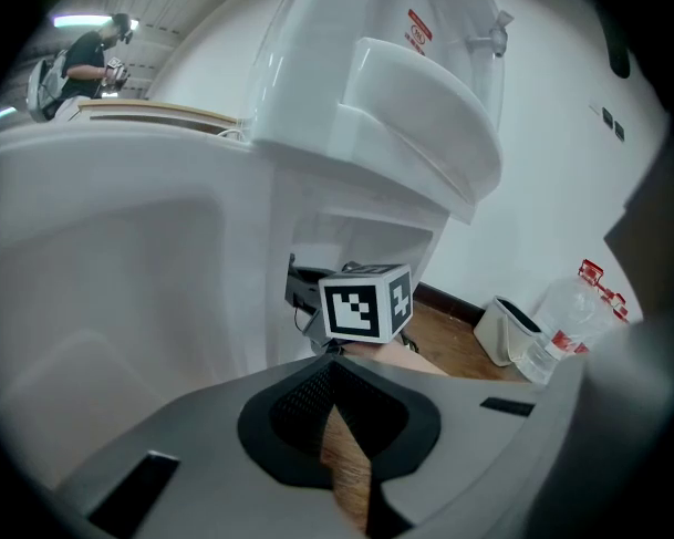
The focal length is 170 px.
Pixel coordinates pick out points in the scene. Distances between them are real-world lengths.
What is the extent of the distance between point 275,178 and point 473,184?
0.548 ft

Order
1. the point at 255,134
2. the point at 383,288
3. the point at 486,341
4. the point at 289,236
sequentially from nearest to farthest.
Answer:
1. the point at 255,134
2. the point at 289,236
3. the point at 383,288
4. the point at 486,341

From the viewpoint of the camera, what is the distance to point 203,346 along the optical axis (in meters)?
0.075

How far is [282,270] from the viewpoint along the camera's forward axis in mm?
113

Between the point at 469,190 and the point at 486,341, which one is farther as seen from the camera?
the point at 486,341

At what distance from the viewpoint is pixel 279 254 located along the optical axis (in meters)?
0.103

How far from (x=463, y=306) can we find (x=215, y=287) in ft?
2.929

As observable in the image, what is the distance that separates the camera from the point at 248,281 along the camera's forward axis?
84 mm

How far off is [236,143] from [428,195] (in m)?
0.120

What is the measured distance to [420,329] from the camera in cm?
59.3

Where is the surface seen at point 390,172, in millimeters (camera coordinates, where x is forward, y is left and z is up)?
(76, -27, 50)

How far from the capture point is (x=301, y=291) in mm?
192

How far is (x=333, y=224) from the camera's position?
34.3cm

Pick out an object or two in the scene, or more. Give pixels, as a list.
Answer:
- clear plastic bottle (570,318)
- person (89,62)
- white bin (512,328)

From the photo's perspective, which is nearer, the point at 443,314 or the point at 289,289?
the point at 289,289

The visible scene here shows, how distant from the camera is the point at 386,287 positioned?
0.424 feet

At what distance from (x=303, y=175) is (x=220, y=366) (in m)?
0.134

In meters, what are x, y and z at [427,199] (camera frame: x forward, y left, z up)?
(0.115, -0.070, 0.054)
